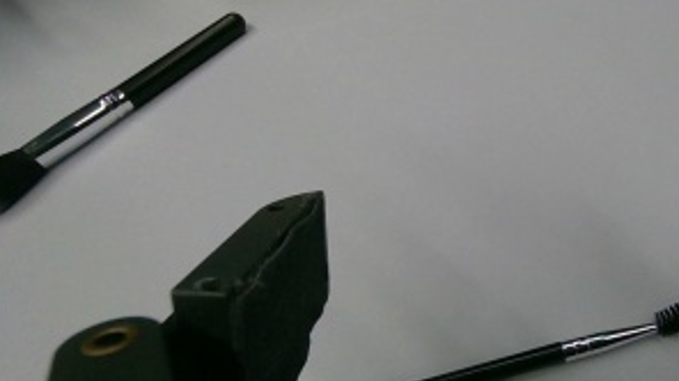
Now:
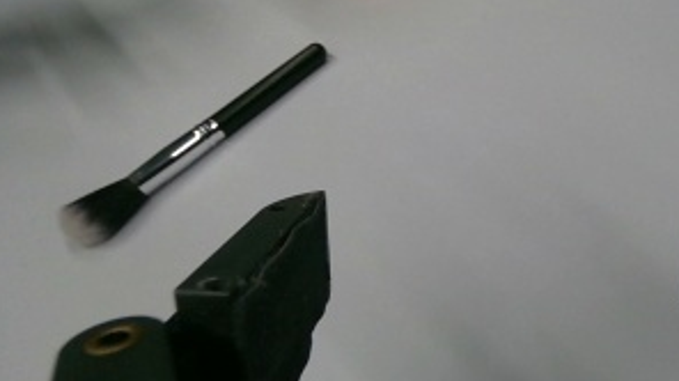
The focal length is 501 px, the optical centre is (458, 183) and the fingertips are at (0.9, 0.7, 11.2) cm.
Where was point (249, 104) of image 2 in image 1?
[160, 74]
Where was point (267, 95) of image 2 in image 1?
[180, 65]
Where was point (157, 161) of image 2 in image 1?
[56, 131]
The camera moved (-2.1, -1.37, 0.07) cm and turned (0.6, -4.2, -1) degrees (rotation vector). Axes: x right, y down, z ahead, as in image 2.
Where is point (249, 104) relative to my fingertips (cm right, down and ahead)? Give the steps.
Same point in image 1: (160, 74)
Lens distortion: small
Corrected for the turn = (160, 74) rotated by (-0.6, 4.2, 1) degrees = (210, 79)
Shift in x = 210 - 249 = -39 px
Pixels from centre = 210 - 458 = -248 px
Depth = (focal length * move right - pixels from centre * move ahead) / shift = (501 * (-2.1) - (-248) * 0.07) / (-39) = (-1052.1 - (-17.36)) / (-39) = -1034.74 / (-39) = 26.5 cm
Right of the camera = (x - centre x) * depth / focal length = (249 - 458) * 26.5 / 501 = -11.1 cm
Down from the camera = (y - centre y) * depth / focal length = (104 - 183) * 26.5 / 501 = -4.2 cm
From the fingertips = (right, down, depth) - fingertips = (-11.1, -4.2, 26.5) - (0.9, 0.7, 11.2) = (-12.0, -4.9, 15.3) cm
Would the fingertips close on that exact spot? no
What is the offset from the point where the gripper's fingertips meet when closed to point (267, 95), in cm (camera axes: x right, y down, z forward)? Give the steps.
Same point in image 1: (180, 65)
Lens distortion: small
Corrected for the turn = (180, 65) rotated by (-0.6, 4.2, 1) degrees = (229, 70)
Shift in x = 229 - 267 = -38 px
Pixels from centre = 229 - 458 = -229 px
Depth = (focal length * move right - pixels from centre * move ahead) / shift = (501 * (-2.1) - (-229) * 0.07) / (-38) = (-1052.1 - (-16.03)) / (-38) = -1036.07 / (-38) = 27.3 cm
Right of the camera = (x - centre x) * depth / focal length = (267 - 458) * 27.3 / 501 = -10.4 cm
Down from the camera = (y - centre y) * depth / focal length = (95 - 183) * 27.3 / 501 = -4.8 cm
From the fingertips = (right, down, depth) - fingertips = (-10.4, -4.8, 27.3) - (0.9, 0.7, 11.2) = (-11.3, -5.5, 16.1) cm
Would the fingertips close on that exact spot? no
